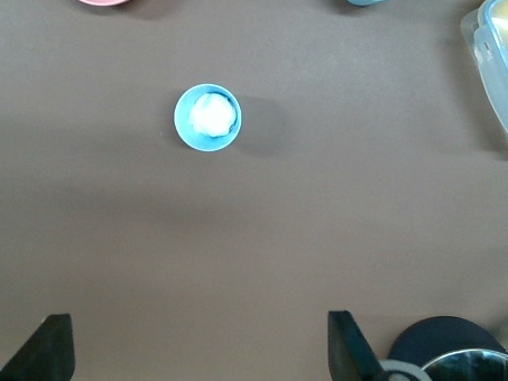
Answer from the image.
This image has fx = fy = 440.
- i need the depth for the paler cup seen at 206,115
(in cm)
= 55.1
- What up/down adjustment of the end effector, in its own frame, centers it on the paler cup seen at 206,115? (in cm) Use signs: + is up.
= 7.0
